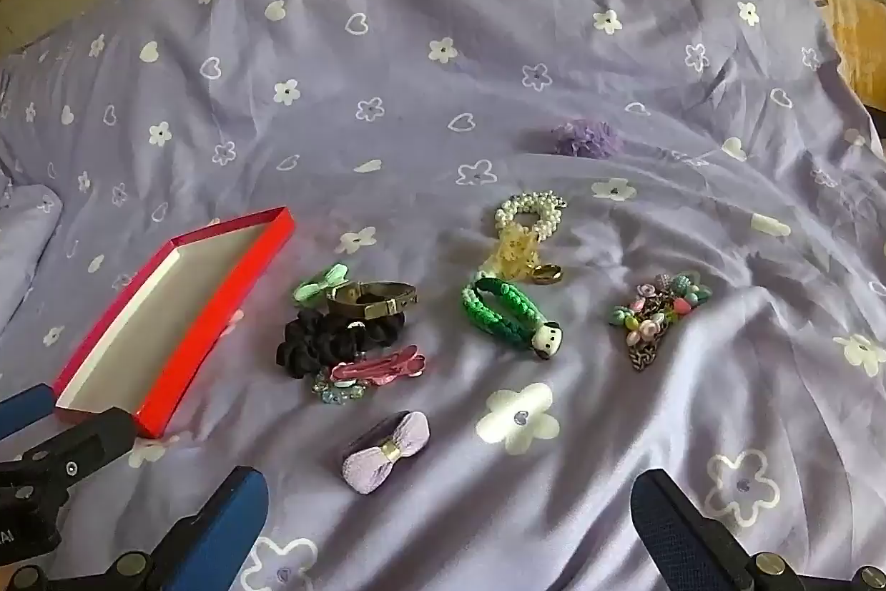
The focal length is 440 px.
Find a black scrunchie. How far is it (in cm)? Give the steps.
Pixel: (320, 341)
Edge pixels: (277, 352), (392, 315)
Span in pixels = √((392 - 277)² + (352 - 315)²) = 121 px
Real span ≈ 8.4 cm
Distance from the camera = focal length · real span / span in pixels = 440 · 8.4 / 121 = 30.5 cm
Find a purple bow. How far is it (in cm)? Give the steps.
Pixel: (367, 467)
Edge pixels: (348, 482), (426, 419)
Span in pixels = √((426 - 348)² + (482 - 419)²) = 100 px
Real span ≈ 4.9 cm
Distance from the camera = focal length · real span / span in pixels = 440 · 4.9 / 100 = 21.6 cm
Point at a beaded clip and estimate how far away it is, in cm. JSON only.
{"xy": [665, 300], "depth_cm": 26.3}
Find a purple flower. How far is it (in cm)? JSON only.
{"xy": [578, 138], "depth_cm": 42.3}
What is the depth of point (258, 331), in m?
0.338
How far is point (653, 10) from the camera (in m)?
0.448
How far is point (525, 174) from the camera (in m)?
0.425
